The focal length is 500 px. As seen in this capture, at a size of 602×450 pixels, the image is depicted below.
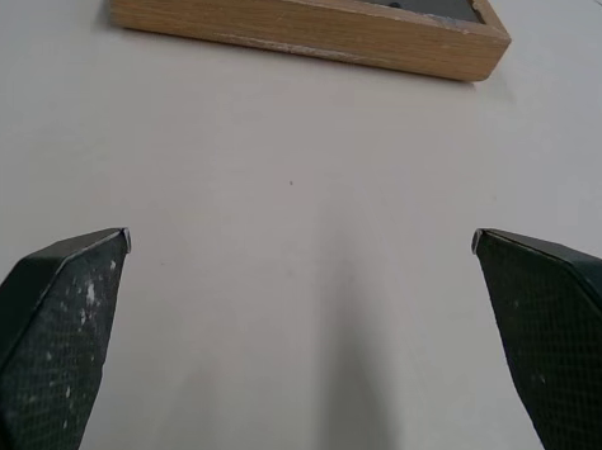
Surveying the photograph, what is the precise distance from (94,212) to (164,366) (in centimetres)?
5.0

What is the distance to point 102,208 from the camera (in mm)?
139

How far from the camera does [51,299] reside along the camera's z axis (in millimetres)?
65

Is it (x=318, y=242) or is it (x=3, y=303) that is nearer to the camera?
(x=3, y=303)

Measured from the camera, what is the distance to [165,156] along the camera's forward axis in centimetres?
15.8

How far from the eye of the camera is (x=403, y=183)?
0.589 feet

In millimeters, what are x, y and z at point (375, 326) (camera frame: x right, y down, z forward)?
(20, 28, 141)

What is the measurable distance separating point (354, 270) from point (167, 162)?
0.07 m

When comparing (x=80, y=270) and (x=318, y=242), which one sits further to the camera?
(x=318, y=242)

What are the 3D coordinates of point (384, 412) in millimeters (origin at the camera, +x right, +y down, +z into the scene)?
(21, 47, 126)

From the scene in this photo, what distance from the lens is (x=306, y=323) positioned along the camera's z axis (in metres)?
0.14

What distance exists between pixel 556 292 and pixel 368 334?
0.07 metres

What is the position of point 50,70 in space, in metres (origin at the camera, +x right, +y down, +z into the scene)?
(-0.088, -0.055, 0.170)

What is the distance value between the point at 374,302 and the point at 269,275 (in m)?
0.03

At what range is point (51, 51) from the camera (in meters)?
0.18

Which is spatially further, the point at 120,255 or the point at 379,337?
the point at 379,337

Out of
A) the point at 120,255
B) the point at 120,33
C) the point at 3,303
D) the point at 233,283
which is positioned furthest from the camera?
the point at 120,33

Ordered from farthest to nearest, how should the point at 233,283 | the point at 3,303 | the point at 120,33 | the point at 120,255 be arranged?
the point at 120,33 > the point at 233,283 > the point at 120,255 > the point at 3,303

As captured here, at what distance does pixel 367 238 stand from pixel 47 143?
0.10 metres

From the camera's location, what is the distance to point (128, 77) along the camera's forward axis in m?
0.18

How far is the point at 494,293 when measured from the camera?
0.10 m

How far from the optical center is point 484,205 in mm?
182

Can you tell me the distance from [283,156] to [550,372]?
0.11 metres
